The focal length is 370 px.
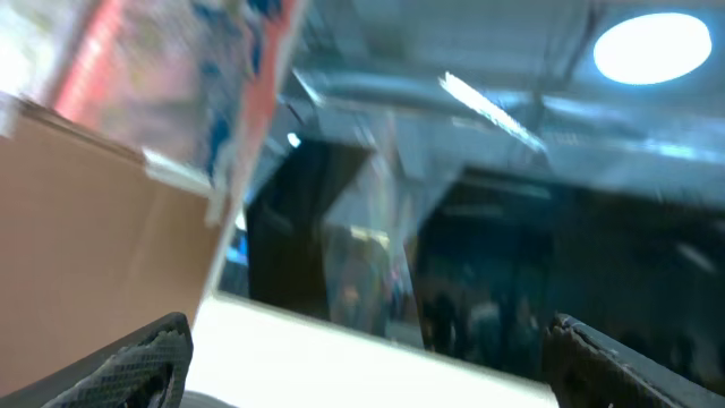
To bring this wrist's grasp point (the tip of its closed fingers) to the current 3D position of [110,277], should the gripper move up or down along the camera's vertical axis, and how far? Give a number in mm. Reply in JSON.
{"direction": "down", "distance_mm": 85}

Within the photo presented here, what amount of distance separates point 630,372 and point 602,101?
2.762 meters

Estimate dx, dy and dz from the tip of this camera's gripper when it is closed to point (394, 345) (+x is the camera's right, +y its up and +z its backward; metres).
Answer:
(0.060, -0.256, -0.663)

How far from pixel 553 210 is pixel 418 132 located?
7.168 ft

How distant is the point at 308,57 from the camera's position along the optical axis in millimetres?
2889

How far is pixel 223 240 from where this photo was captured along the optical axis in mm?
867

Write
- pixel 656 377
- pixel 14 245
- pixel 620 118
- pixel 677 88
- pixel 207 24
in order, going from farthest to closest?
pixel 620 118 > pixel 677 88 > pixel 207 24 > pixel 14 245 > pixel 656 377

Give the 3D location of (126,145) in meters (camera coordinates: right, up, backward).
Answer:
(-0.386, 0.095, -0.587)

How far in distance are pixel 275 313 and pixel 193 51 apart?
1.840 ft

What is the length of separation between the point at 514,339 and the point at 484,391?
0.462 ft

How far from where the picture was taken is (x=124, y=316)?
634mm

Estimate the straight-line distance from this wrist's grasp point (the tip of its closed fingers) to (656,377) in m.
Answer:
0.061

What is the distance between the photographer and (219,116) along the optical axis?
0.783 m

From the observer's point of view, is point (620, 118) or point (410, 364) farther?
point (620, 118)

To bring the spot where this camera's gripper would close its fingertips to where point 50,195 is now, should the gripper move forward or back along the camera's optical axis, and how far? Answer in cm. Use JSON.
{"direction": "forward", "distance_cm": 39.4}

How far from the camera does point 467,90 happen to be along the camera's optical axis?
261.3 centimetres

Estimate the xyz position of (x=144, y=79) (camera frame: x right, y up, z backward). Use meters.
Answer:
(-0.364, 0.205, -0.599)

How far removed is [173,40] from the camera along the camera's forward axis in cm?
64.1

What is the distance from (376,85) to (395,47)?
0.403 metres

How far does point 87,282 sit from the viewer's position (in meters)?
0.561

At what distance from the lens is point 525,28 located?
212.5 cm

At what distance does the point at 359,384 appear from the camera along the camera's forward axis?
740 mm

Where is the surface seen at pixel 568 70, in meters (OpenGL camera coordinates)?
(1.236, 0.817, -2.233)

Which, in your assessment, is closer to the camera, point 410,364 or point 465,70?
point 410,364

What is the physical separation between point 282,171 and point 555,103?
2191 millimetres

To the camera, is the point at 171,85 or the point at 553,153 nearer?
the point at 171,85

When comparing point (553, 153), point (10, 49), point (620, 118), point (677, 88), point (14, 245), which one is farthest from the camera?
point (553, 153)
